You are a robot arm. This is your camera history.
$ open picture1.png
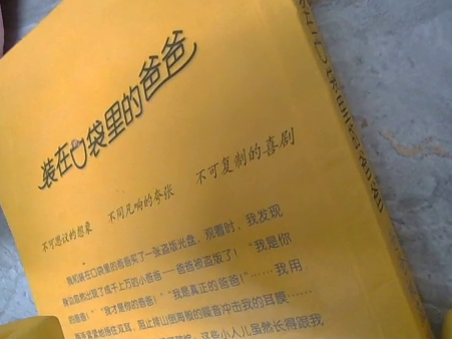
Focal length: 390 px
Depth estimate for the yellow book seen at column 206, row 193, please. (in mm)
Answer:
Approx. 107 millimeters
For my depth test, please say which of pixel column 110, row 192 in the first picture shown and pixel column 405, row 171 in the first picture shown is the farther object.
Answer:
Pixel column 110, row 192 in the first picture shown
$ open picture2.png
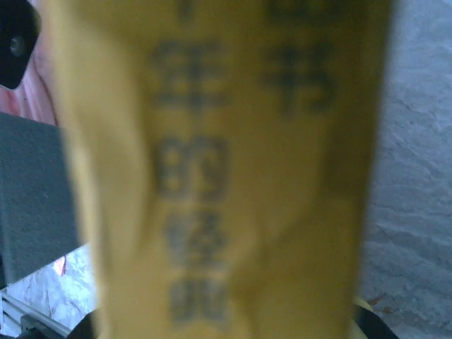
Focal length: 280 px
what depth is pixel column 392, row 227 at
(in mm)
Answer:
Approx. 103 millimeters
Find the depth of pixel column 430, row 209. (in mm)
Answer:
Approx. 95 millimeters
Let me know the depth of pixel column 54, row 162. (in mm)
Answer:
Approx. 94 millimeters
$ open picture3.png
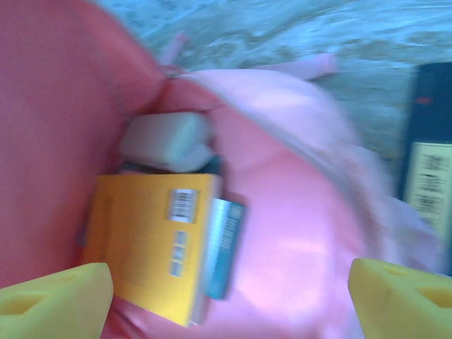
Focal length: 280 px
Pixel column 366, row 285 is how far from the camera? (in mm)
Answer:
Approx. 83 millimeters
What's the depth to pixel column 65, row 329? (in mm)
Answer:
Approx. 70 millimeters
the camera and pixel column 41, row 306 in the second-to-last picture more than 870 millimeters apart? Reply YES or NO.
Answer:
NO
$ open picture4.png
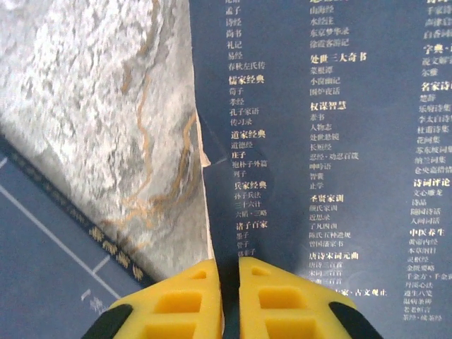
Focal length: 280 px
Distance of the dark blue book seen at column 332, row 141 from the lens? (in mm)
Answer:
Approx. 88 millimeters
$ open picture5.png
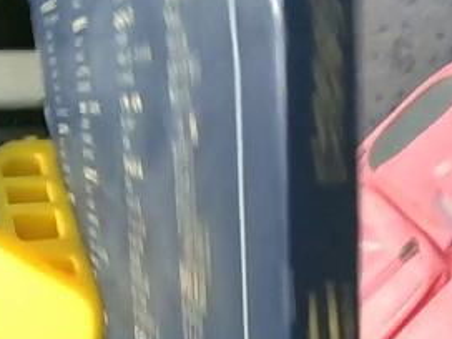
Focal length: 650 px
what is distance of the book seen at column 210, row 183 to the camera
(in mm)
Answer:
Approx. 76 millimeters
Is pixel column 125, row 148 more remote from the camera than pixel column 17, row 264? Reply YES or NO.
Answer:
NO
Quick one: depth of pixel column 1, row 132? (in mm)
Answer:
Approx. 191 millimeters
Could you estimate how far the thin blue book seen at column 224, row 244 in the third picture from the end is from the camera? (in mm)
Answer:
Approx. 241 millimeters
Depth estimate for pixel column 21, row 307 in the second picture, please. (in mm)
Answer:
Approx. 499 millimeters
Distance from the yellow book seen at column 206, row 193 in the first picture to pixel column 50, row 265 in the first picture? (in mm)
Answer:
Approx. 81 millimeters
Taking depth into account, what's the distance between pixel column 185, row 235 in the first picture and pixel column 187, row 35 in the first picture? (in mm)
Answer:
Approx. 55 millimeters
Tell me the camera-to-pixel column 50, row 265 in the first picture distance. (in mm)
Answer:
Approx. 151 millimeters
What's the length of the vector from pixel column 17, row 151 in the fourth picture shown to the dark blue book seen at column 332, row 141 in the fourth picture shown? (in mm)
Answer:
Approx. 112 millimeters
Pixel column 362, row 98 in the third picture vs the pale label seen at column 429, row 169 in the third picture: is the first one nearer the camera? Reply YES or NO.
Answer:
NO
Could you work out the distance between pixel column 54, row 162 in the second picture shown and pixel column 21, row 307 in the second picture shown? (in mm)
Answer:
Approx. 573 millimeters
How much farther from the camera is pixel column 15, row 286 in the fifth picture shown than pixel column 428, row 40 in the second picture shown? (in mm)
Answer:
52 millimeters
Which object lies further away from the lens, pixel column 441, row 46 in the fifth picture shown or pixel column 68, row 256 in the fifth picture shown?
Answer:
Pixel column 441, row 46 in the fifth picture shown
